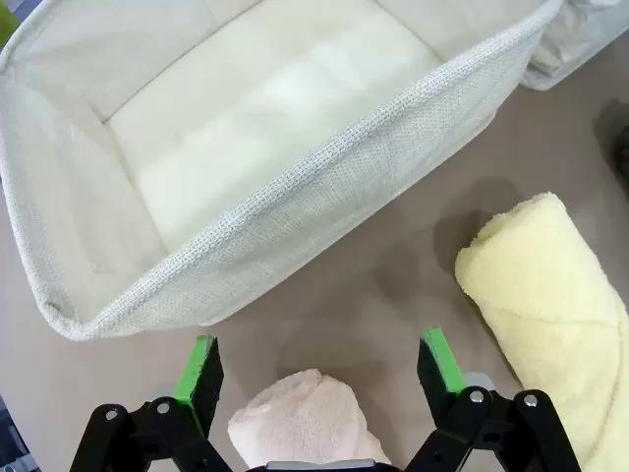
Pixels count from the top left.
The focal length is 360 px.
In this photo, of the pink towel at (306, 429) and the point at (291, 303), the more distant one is the point at (291, 303).
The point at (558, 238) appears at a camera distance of 0.159 m.
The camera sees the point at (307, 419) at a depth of 0.168 m.
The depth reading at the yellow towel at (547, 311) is 0.160 m.
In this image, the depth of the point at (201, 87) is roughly 0.269 m.
